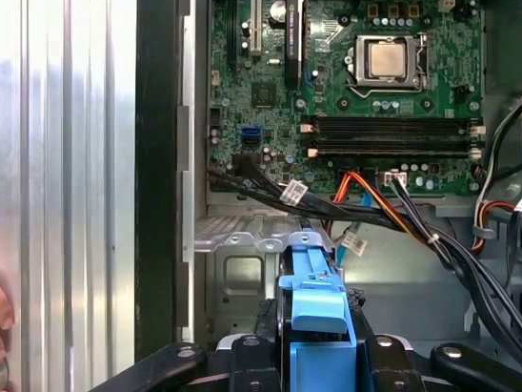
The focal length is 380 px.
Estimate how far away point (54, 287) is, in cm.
34.9
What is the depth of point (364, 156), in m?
0.330
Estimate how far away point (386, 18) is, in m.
0.337
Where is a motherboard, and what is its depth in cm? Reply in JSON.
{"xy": [348, 34], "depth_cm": 33.8}
